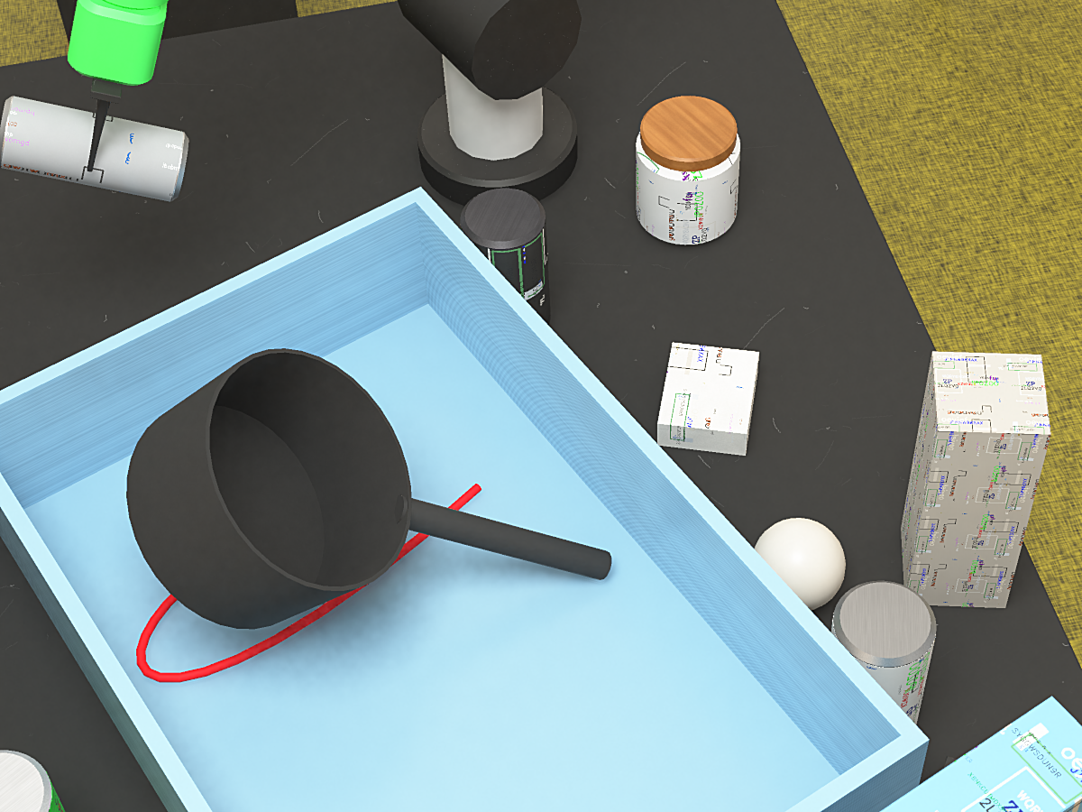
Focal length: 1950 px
### Guess the length of the jar. (in meters) Number only.
0.12

### please estimate depth for the can at (x=68, y=148)
(in meters) Number only.
1.42

### For a 0.04 m opening, is the jar narrow enough? Answer yes or no.
No.

### More than 0.097 m wide: is that true of the box at (x=708, y=399)? Answer yes or no.
No.

